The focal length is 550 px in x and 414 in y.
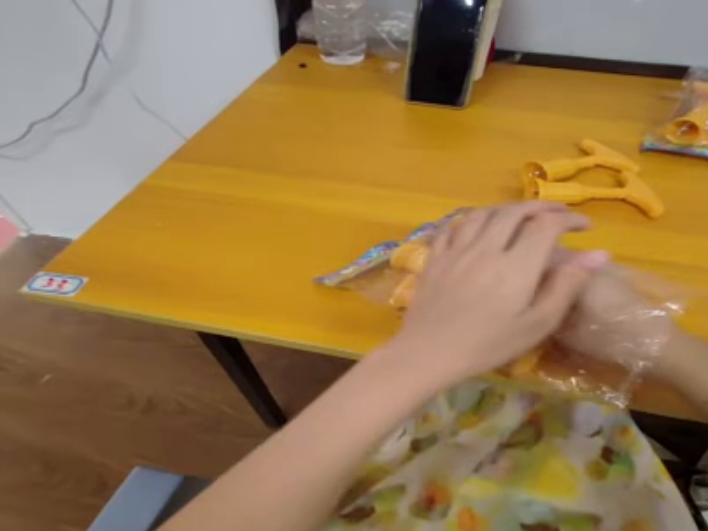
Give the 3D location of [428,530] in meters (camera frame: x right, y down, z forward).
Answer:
(0.062, 0.290, 0.438)

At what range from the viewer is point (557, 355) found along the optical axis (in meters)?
0.374

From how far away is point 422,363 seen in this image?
0.268 meters

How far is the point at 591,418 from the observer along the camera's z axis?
17.68 inches

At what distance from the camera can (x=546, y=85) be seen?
2.225 feet

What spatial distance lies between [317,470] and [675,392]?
0.643ft

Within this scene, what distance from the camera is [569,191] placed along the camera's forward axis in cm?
48.8

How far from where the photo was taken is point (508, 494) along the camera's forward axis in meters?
0.417

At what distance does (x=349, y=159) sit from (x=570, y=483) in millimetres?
430

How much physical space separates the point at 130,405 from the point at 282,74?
2.873ft

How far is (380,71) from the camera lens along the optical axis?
70.4 centimetres

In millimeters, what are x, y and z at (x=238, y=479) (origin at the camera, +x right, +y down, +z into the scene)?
(-59, 145, 282)

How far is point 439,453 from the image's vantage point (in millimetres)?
495

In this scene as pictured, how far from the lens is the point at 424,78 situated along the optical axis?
605 millimetres

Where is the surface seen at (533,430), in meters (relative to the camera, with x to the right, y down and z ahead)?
(0.150, 0.182, 0.440)
